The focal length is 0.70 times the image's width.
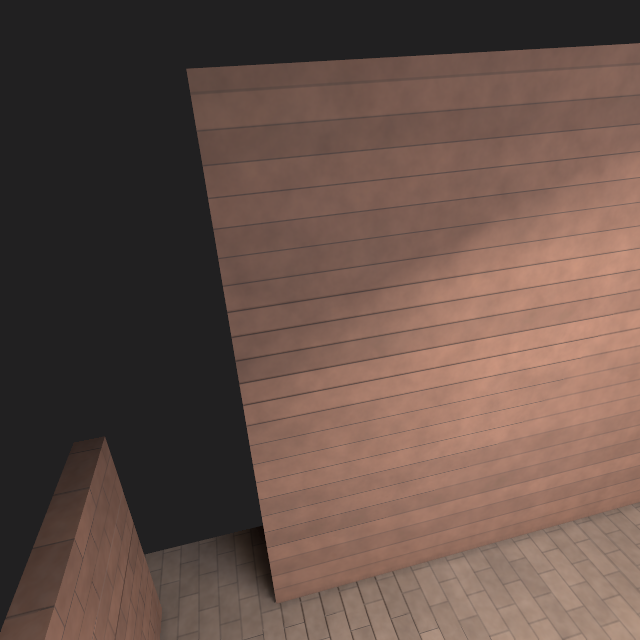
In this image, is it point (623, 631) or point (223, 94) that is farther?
point (623, 631)

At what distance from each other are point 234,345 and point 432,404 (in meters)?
1.016

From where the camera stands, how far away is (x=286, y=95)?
153.7 cm

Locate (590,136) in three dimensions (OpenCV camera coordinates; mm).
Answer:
(1103, -748, 1863)

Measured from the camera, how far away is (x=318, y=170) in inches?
65.31

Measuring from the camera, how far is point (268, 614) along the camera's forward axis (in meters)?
2.471

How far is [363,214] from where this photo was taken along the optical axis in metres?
1.764

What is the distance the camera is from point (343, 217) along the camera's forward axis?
1.750 m

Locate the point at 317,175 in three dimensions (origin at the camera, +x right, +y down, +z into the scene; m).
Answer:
(-0.009, -0.526, 1.665)

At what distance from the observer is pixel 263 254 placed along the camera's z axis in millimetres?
1732

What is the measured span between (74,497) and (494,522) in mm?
2245

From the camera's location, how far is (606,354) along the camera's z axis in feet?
7.779

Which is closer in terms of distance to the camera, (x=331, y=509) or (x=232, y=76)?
(x=232, y=76)

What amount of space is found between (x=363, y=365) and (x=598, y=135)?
4.449 ft

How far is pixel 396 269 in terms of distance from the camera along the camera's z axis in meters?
1.891

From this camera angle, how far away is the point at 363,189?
1726 mm

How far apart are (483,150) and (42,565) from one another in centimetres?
211.9

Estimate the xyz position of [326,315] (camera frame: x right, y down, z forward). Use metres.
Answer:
(0.027, -0.019, 1.897)

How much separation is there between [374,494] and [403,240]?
4.376 feet

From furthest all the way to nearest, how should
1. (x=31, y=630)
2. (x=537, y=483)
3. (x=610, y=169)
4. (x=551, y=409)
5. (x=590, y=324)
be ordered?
(x=537, y=483) > (x=551, y=409) > (x=590, y=324) > (x=610, y=169) > (x=31, y=630)

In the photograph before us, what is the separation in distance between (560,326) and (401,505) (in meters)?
1.231

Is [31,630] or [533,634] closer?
[31,630]

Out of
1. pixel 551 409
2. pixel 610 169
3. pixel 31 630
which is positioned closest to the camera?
pixel 31 630
